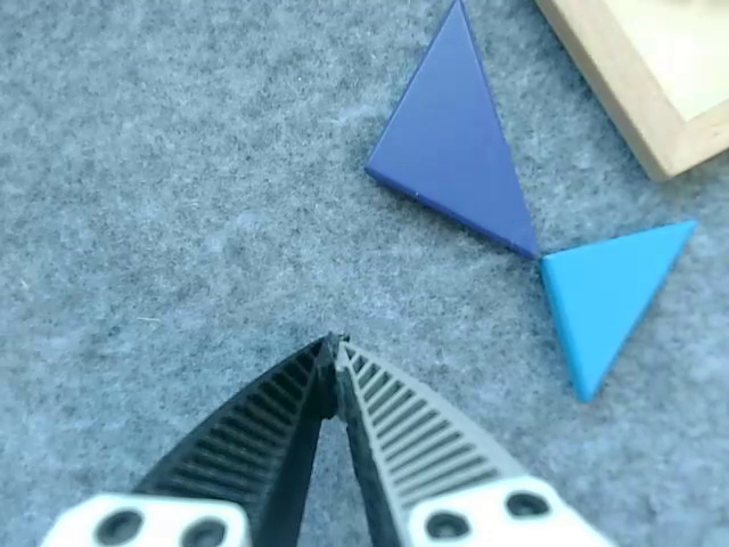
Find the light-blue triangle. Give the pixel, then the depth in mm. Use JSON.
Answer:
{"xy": [604, 292], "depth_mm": 114}

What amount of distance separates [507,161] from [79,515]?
0.11m

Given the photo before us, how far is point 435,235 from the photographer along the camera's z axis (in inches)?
5.13

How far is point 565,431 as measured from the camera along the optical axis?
4.80 inches

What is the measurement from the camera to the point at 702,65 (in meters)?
0.12

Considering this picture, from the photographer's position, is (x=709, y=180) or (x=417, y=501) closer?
(x=417, y=501)

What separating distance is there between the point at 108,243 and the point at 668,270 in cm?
14.3

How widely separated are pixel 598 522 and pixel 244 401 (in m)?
0.09

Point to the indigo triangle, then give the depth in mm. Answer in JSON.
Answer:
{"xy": [455, 147], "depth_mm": 122}

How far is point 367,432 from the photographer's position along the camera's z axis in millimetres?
91

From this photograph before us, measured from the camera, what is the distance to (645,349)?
120 mm

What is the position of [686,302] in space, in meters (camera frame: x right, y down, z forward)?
(0.074, 0.006, 0.119)

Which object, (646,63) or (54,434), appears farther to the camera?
(54,434)

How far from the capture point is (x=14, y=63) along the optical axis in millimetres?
155

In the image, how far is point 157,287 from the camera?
0.14m

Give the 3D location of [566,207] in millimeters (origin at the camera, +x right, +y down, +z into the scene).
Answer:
(49, -16, 125)

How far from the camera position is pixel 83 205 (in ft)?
0.48

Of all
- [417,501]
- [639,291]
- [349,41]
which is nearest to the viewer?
[417,501]

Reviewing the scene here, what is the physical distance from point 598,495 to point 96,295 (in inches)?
5.51
